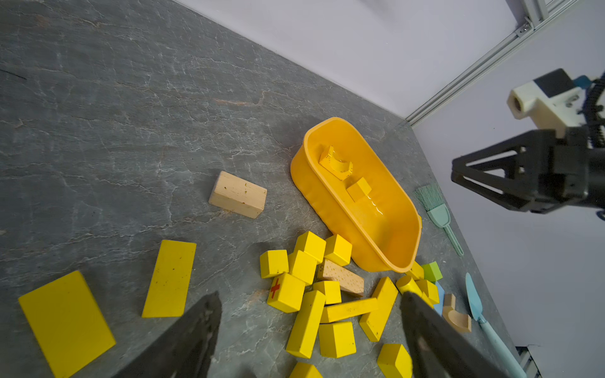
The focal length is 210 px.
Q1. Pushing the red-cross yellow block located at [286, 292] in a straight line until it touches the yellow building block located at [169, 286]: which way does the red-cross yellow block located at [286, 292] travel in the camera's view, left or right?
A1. left

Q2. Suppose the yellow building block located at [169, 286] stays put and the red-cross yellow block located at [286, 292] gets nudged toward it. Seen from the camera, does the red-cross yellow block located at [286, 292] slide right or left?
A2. left

